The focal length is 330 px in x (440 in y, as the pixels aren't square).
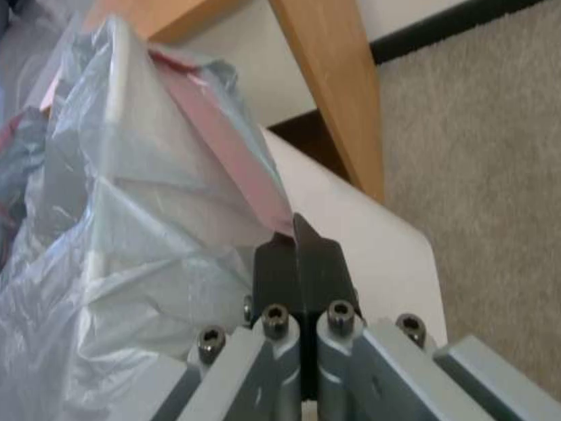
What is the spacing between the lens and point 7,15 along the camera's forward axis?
4.38m

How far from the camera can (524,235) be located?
526mm

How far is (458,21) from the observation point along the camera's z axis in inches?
28.89

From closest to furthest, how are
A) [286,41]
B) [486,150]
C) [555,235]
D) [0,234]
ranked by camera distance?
[286,41], [555,235], [486,150], [0,234]

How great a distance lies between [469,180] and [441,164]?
0.06 m

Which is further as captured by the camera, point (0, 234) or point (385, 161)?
point (0, 234)

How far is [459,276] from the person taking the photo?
1.781 ft

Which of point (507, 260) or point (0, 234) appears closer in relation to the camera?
point (507, 260)

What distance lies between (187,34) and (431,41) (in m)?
0.62

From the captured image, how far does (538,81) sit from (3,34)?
19.588 feet

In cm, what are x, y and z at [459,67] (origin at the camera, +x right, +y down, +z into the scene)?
(37.3, -22.5, 69.8)

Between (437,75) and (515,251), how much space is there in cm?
33.0

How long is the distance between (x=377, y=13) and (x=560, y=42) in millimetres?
338

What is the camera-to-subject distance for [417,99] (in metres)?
0.72

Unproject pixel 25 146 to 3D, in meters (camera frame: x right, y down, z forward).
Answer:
(-0.718, -0.134, 0.899)

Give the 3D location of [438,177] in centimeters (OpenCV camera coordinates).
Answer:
(29.4, -4.7, 62.8)

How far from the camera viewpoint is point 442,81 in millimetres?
706

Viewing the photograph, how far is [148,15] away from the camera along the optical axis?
0.41 m

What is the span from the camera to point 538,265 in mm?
501

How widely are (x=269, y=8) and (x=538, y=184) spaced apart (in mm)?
493

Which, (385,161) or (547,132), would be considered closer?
(547,132)

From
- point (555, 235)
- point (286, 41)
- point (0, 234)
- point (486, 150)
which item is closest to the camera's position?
point (286, 41)

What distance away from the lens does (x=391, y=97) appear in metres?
0.76
